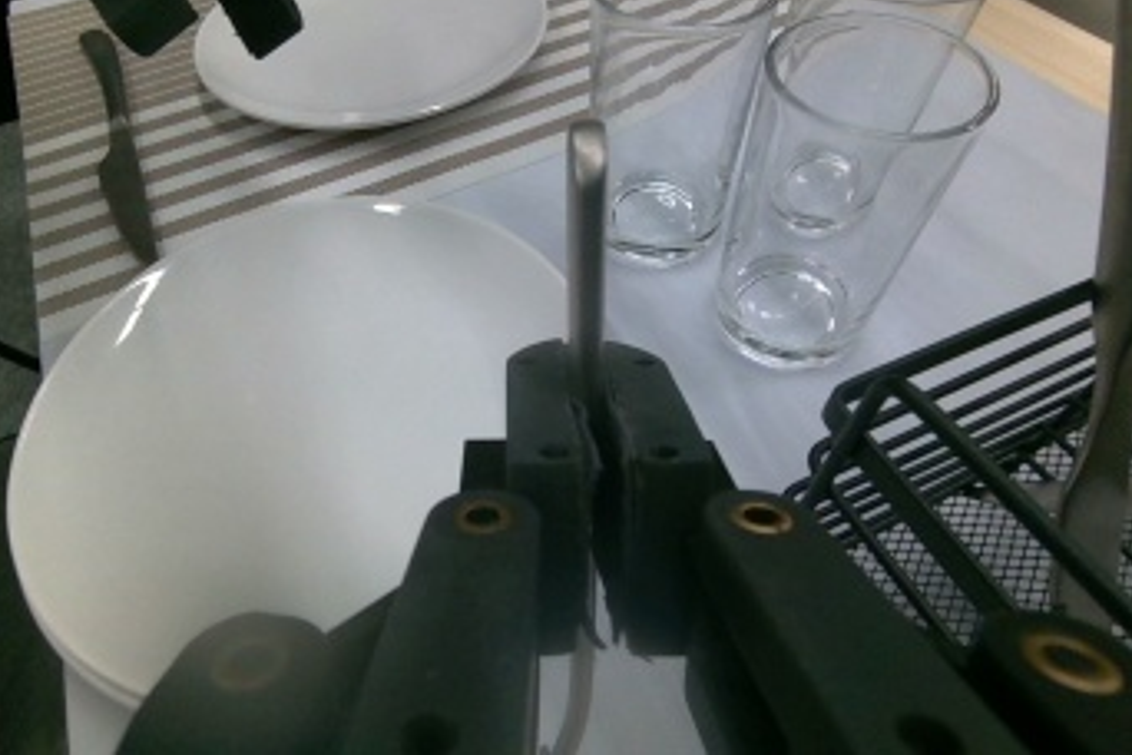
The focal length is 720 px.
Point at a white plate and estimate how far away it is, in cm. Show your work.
Position in the image: (425, 28)
Opposite edges: (196, 44), (537, 44)
Size in pixels = 537 - 196 = 341 px
Actual size ≈ 19.4 cm
Distance from the camera = focal length · actual size / size in pixels = 720 · 19.4 / 341 = 41.0 cm
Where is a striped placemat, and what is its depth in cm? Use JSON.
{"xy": [230, 163], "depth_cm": 36.6}
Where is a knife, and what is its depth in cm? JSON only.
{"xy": [124, 177], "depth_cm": 35.9}
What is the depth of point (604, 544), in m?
0.086
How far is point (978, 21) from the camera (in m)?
0.449
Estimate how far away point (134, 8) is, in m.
0.197
